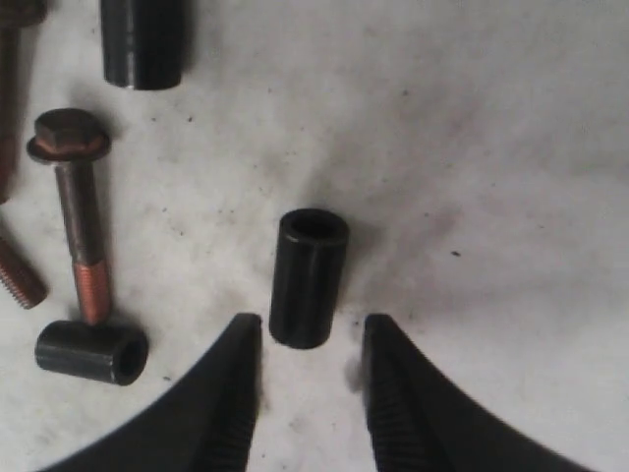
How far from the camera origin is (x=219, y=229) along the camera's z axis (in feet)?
0.464

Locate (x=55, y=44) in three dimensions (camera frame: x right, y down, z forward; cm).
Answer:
(-7.1, -4.7, 13.3)

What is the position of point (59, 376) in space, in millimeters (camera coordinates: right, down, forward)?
(-103, 64, 195)

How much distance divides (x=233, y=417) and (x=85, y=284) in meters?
0.094

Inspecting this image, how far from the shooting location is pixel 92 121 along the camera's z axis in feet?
0.432

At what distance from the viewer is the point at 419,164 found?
115mm

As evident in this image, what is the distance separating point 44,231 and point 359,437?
0.124m

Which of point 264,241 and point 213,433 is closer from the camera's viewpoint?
point 213,433

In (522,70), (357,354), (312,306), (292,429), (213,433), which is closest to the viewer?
(213,433)

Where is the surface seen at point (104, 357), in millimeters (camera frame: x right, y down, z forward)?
(-68, 46, 157)

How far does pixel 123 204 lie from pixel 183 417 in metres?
0.091

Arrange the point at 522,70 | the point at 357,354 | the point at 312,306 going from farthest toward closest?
the point at 357,354 > the point at 312,306 > the point at 522,70

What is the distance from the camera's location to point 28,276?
0.559 feet

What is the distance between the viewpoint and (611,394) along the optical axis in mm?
124

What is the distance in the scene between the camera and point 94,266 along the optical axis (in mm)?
153

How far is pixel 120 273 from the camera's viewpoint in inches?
6.33

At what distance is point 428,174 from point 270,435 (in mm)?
110

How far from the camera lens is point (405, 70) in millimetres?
108

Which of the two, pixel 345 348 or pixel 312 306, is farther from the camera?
pixel 345 348

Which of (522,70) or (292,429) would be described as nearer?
(522,70)

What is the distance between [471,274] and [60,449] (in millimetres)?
202

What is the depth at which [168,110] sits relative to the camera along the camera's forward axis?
0.131m

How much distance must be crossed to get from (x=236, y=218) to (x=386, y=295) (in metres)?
0.047
